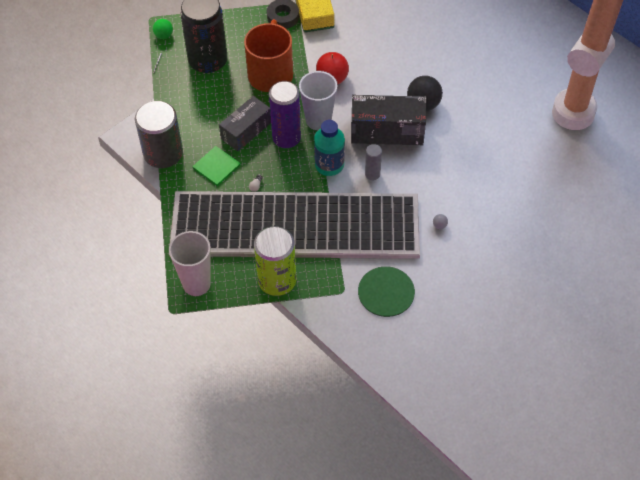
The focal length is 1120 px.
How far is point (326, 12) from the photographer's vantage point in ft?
7.207

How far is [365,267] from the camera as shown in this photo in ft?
6.324

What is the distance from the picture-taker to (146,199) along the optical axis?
285.6 cm

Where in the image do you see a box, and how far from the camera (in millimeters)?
[245,123], 2043 millimeters

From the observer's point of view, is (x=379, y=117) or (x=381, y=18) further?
(x=381, y=18)

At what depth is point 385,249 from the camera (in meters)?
1.928

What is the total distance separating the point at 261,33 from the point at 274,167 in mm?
273

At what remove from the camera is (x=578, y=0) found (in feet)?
7.346

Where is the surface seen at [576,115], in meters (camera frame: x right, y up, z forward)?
(0.472, 0.229, 2.058)

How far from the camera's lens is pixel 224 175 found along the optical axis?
202.7 centimetres

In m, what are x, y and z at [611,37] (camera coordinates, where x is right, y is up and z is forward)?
(0.507, 0.352, 1.943)

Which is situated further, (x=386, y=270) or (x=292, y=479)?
(x=292, y=479)

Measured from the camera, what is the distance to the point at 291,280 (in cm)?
187.5

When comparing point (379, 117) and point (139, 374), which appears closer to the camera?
point (379, 117)

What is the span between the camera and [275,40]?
214.0cm

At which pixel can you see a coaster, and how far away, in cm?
(386,291), 189.7 cm

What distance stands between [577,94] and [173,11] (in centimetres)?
153.2

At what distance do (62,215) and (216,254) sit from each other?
1.018 meters

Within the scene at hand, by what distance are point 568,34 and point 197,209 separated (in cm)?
82.6
